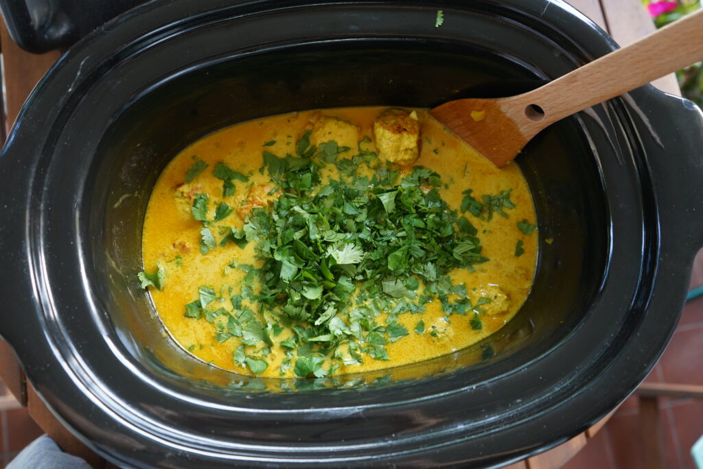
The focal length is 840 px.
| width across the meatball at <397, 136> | 38 mm |
